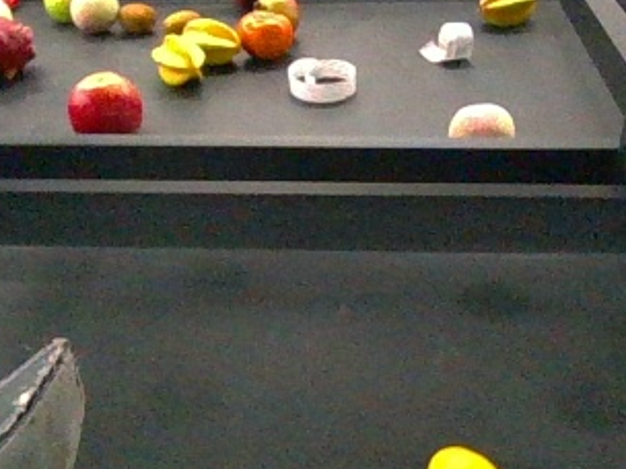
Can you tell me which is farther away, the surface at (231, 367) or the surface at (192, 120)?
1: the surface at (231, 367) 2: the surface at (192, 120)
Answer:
2
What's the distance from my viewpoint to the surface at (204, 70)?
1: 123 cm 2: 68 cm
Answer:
1
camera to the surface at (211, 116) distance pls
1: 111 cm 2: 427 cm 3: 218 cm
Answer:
1
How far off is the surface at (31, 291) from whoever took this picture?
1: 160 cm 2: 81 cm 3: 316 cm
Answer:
2
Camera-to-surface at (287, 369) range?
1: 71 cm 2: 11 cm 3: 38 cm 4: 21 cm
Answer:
1
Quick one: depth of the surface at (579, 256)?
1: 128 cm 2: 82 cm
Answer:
2
